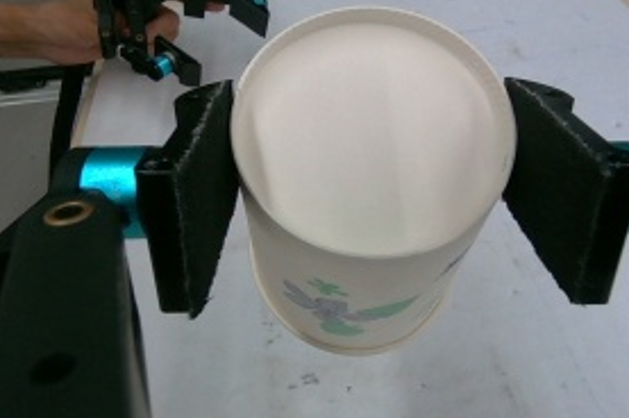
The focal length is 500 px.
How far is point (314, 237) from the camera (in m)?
0.09
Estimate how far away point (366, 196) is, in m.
0.09
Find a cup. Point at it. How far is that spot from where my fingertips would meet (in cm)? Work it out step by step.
Where the fingertips would meet: at (367, 173), depth ~ 11.2 cm
Cup: at (373, 128), depth ~ 9.7 cm
Forward = object depth - fingertip depth = 9.7 - 11.2 = -1.5 cm
Right of the fingertips ~ 0.0 cm
Down from the fingertips ~ -1.0 cm
Total distance = sqrt(forward**2 + right**2 + down**2) = sqrt((-1.5)**2 + 0.0**2 + (-1.0)**2) = 1.8 cm
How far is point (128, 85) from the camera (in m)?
0.45
